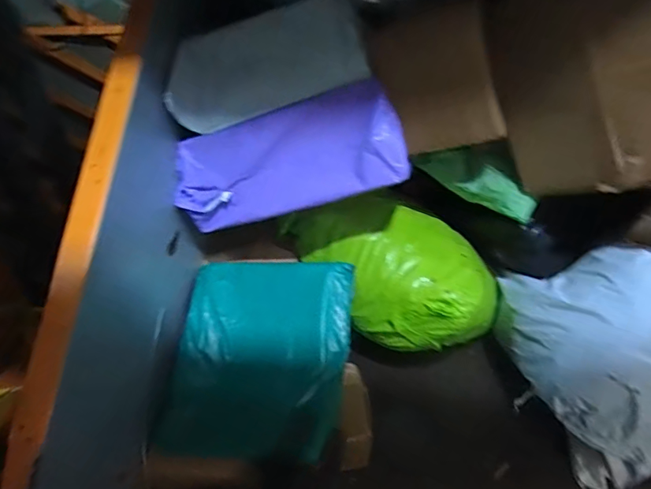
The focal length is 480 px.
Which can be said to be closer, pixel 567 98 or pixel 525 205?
pixel 567 98

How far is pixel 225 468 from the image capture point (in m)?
0.586

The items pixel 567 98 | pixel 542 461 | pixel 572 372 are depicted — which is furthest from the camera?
pixel 542 461

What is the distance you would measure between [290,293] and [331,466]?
264 millimetres

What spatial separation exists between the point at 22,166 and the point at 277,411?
76.93 inches

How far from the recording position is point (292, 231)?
2.483ft

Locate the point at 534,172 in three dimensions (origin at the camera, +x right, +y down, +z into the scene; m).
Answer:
(0.252, -0.087, 0.574)

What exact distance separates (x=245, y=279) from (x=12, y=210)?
191.1cm

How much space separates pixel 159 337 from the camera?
62.7 centimetres

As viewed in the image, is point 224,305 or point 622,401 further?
point 224,305

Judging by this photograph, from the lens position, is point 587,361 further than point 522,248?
No

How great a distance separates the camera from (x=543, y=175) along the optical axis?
569mm

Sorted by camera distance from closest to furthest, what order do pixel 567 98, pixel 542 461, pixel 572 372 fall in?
pixel 567 98 < pixel 572 372 < pixel 542 461

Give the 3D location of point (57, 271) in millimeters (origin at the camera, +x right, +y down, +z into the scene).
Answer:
(-263, 27, 467)

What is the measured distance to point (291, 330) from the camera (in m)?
0.666

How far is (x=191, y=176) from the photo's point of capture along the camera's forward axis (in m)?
0.665

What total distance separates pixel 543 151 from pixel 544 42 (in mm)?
117

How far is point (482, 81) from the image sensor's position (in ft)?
1.777

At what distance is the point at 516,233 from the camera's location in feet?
2.129

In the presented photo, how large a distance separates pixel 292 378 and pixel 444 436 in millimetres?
240

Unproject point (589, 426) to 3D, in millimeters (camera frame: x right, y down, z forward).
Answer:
(311, 214, 562)

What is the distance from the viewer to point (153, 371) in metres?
0.614

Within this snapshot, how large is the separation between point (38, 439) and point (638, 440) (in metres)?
0.619
